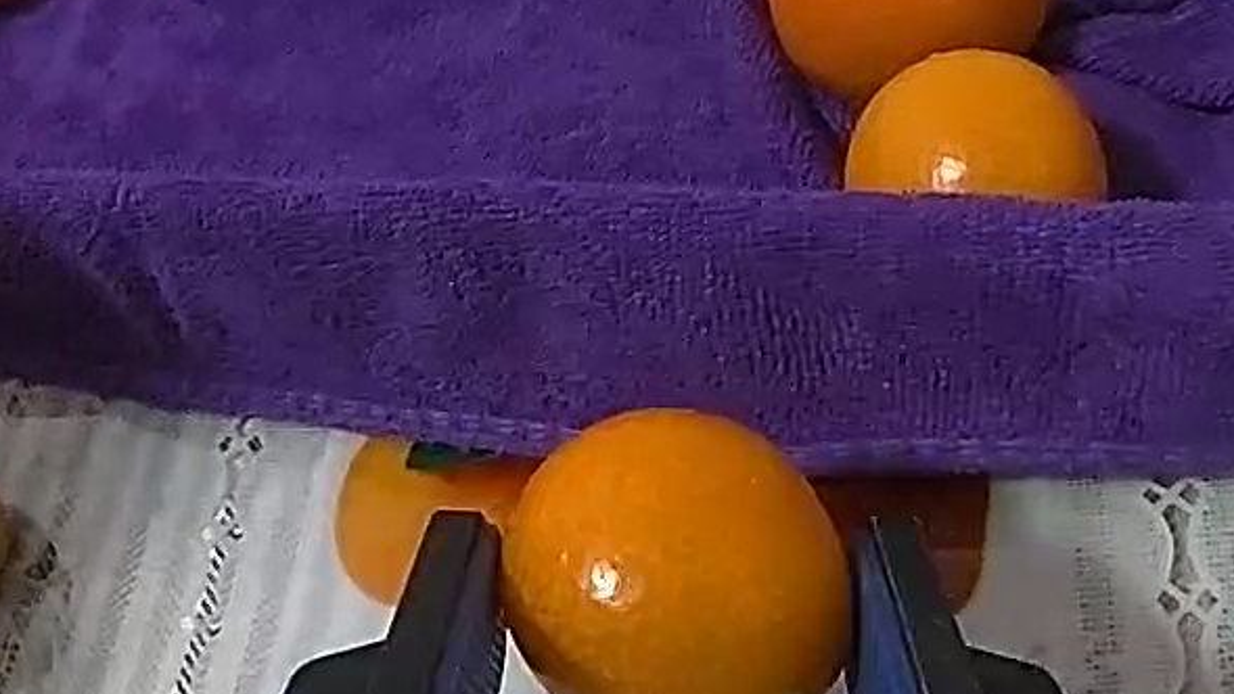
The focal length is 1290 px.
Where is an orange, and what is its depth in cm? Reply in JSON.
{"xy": [676, 607], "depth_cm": 10.3}
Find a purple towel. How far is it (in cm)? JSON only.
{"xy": [442, 143], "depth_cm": 20.8}
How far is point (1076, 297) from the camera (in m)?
0.130
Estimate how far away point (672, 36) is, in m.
0.214
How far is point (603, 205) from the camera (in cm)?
14.3
